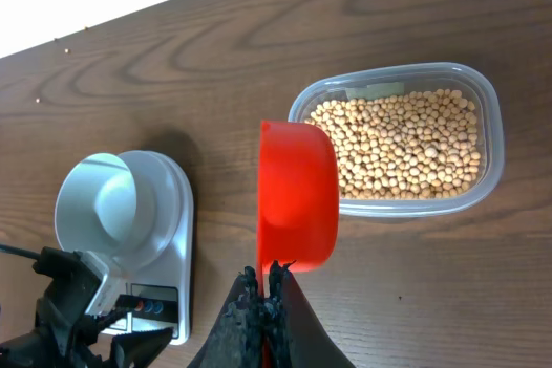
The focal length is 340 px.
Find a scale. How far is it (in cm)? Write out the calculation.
Pixel: (124, 207)
Edge pixels: (60, 244), (191, 248)
Size in the image = sqrt((191 - 60)^2 + (248 - 244)^2) = 131 px
Real size: about 14.3 cm
Depth = focal length * real size / size in the image = 340 * 14.3 / 131 = 37.1 cm
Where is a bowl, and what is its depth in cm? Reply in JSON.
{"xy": [387, 81], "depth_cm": 28.3}
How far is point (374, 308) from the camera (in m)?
0.310
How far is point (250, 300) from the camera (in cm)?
8.1
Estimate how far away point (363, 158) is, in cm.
29.0
